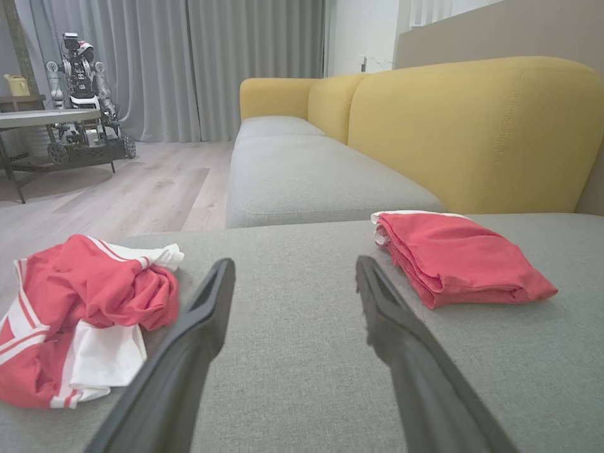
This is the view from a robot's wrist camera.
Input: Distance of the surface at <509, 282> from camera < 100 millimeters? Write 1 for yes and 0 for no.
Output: 0
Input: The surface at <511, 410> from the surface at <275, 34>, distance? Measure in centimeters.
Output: 395.0 centimeters
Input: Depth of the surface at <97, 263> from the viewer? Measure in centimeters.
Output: 31.6 centimeters
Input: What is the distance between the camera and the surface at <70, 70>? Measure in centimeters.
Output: 233.0 centimeters
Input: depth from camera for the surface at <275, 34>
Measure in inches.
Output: 135.5 inches
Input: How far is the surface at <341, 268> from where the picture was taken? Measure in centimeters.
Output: 39.9 centimeters
